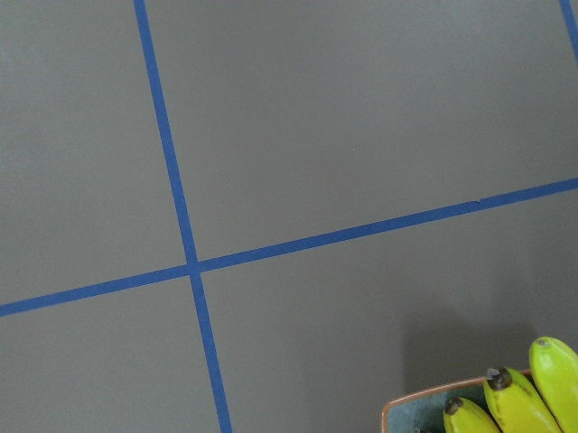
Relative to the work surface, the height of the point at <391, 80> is 0.0 centimetres.
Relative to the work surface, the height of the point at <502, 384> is 8.8 centimetres.
